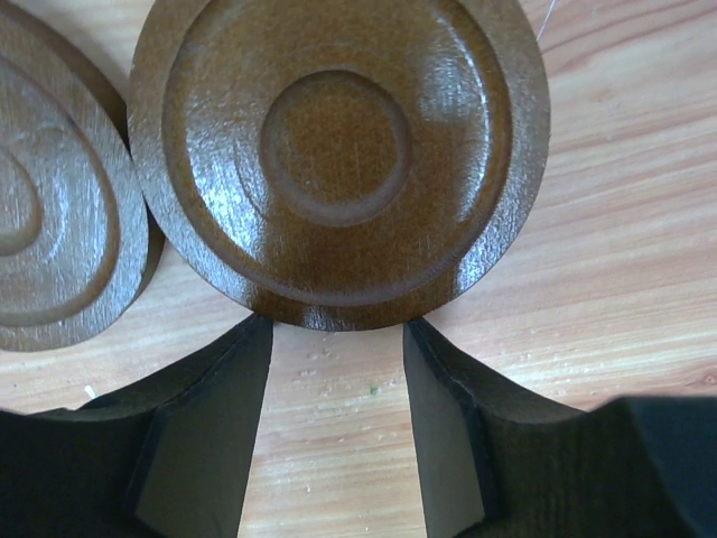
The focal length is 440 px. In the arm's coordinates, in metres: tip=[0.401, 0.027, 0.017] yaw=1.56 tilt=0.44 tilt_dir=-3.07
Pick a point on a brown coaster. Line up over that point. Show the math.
Brown coaster: at (340, 154)
Where the gripper would land: (336, 319)
Offset right in the picture ≈ 0.001 m
Offset up in the picture ≈ 0.059 m
Picture right, in the arm's axes = (cos(yaw), sin(yaw)) = (cos(1.56), sin(1.56)) = (0.011, 1.000)
Picture up, in the arm's axes = (-sin(yaw), cos(yaw)) = (-1.000, 0.011)
Move = offset right × picture right + offset up × picture up = 0.001 × (0.011, 1.000) + 0.059 × (-1.000, 0.011) = (-0.059, 0.002) m
Target = tip + move = (0.401, 0.027) + (-0.059, 0.002) = (0.342, 0.029) m
Distance to move = √((-0.059)² + 0.002²) = 0.059 m
Lined up already (within 0.02 m)? 0.059 ≥ 0.02, so no
